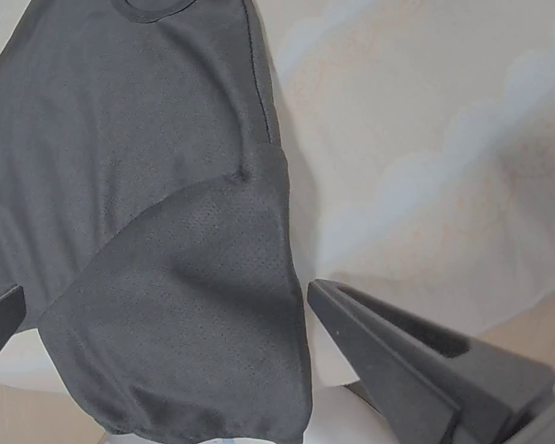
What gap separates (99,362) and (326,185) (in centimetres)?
14.7

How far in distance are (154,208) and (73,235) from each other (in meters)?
0.073

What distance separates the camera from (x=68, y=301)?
0.523ft

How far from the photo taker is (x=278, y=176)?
0.398 ft

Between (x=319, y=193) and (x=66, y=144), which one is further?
(x=66, y=144)

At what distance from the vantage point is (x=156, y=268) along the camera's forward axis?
13.8cm

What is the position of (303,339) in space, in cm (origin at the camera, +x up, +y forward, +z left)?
(-4.3, 12.2, -1.1)

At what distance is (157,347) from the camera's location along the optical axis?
0.448 ft

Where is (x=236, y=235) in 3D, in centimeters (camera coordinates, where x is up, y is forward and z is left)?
(-0.6, 12.5, 1.6)

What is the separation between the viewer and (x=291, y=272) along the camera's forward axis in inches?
4.60

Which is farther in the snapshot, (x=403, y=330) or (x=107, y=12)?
(x=107, y=12)

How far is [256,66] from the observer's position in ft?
0.433

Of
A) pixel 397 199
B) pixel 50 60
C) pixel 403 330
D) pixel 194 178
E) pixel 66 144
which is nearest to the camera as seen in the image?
pixel 403 330

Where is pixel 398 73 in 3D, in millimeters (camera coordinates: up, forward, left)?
(53, 115, -50)

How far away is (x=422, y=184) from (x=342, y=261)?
0.124ft

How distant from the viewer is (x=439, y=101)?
109 mm

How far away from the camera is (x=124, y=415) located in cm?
15.6

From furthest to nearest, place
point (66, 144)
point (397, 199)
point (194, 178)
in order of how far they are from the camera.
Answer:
point (66, 144)
point (194, 178)
point (397, 199)

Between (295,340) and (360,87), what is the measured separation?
9.8cm

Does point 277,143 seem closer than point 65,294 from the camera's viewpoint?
Yes

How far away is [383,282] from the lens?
0.115 meters

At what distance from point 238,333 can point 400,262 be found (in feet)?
0.207
